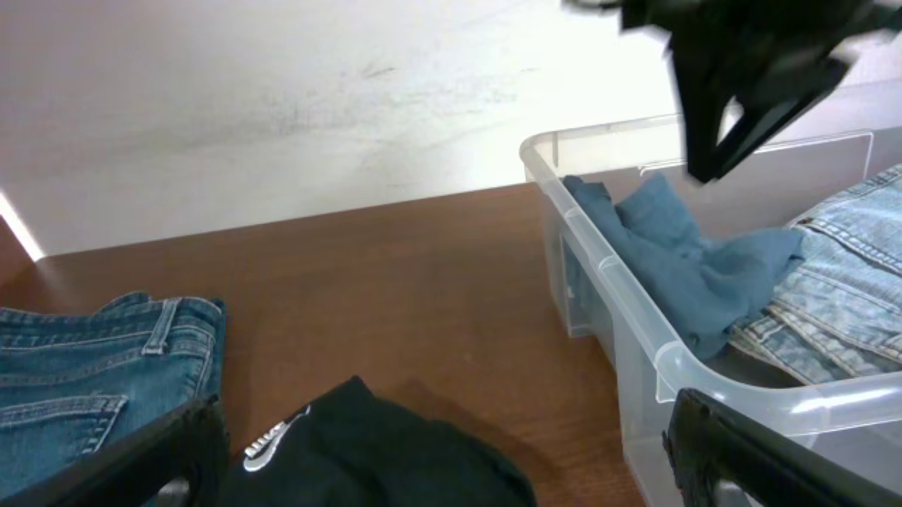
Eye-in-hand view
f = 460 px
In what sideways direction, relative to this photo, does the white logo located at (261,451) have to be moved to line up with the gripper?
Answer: right
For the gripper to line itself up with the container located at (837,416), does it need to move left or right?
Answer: right
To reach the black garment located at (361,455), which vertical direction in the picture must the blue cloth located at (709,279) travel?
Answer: down
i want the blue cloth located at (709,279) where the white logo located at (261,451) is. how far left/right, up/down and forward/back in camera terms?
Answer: left: 26.1 cm, down: 8.5 cm and back: 5.6 cm
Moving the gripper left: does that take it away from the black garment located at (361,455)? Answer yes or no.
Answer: no
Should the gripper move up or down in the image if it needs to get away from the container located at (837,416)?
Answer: up
